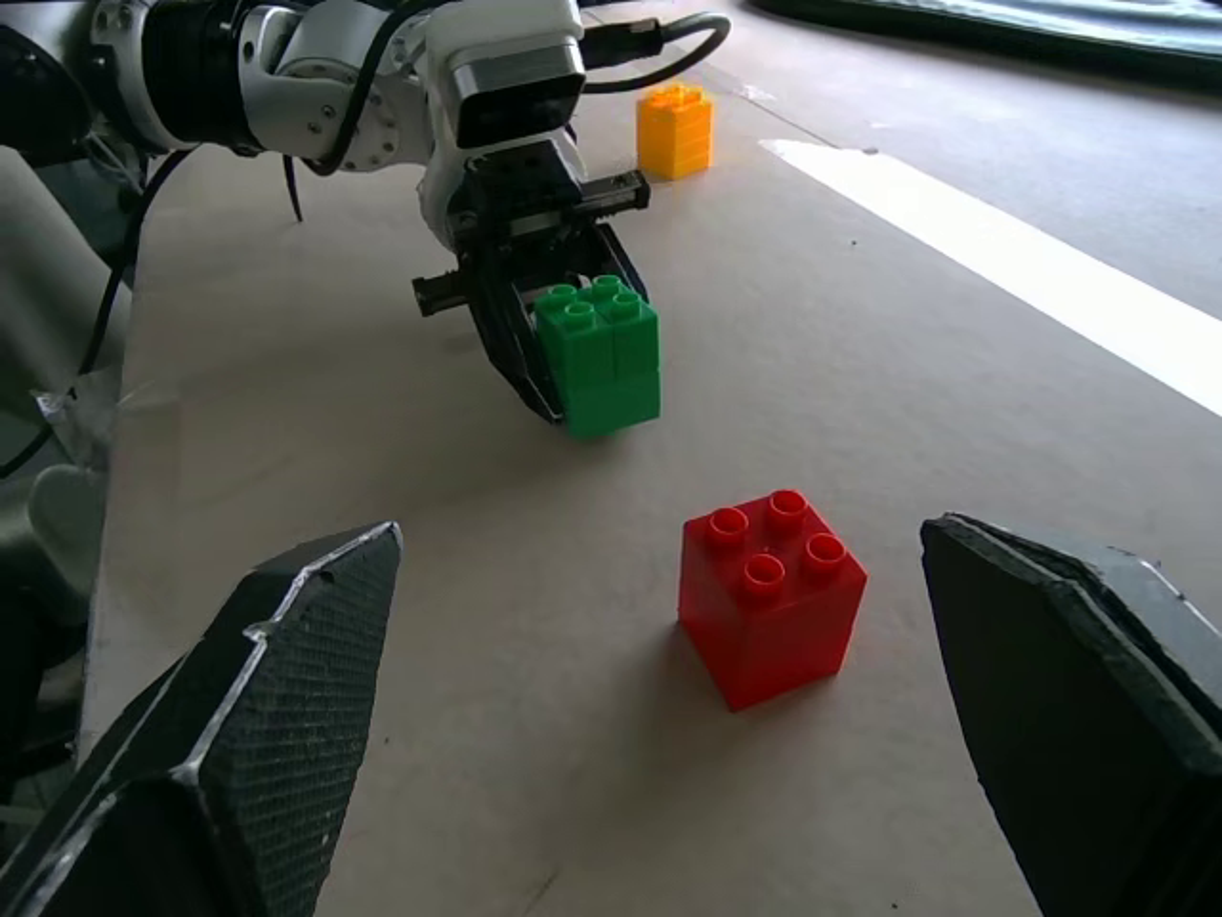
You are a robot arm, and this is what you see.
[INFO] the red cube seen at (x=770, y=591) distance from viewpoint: 0.159 m
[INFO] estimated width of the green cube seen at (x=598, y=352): 0.035 m
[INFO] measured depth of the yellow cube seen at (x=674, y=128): 0.395 m
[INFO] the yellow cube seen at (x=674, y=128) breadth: 0.041 m
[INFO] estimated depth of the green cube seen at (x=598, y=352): 0.228 m
